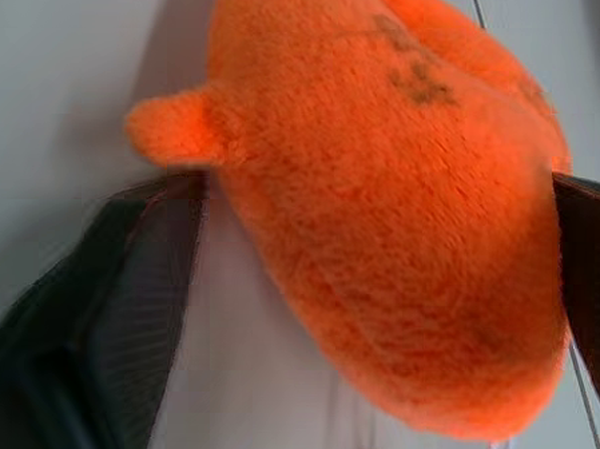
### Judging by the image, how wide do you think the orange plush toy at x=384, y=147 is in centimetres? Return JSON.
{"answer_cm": 8.8}

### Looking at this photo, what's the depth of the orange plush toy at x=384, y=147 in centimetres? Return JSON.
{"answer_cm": 8.3}

